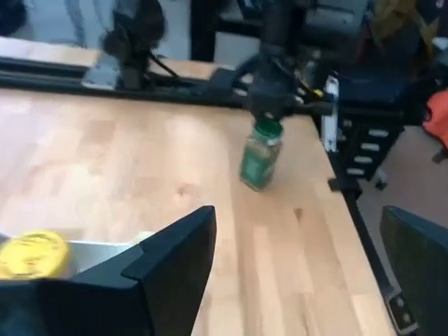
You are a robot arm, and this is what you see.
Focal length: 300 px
> How far should you strafe to line up with the green-lidded jar?
left by 2.0 cm
> How far must I push the gripper forward so the fingertips line up with the lid at [31, 257]?
9.5 cm
> gripper has to go right for the lid at [31, 257]?
no
> For the gripper to line up with the lid at [31, 257], what vertical move in the gripper's frame is needed?
down by 8.4 cm
> Distance the end effector must still advance to draw even with the green-lidded jar?
32.9 cm
